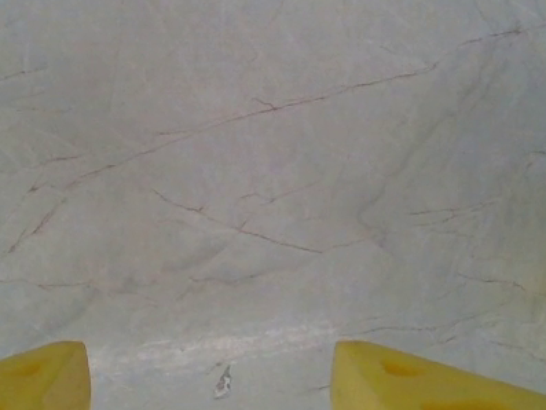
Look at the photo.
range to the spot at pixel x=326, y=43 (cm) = 17.2
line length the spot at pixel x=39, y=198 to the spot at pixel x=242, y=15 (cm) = 8.1
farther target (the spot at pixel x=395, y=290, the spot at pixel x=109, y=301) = spot at pixel x=395, y=290
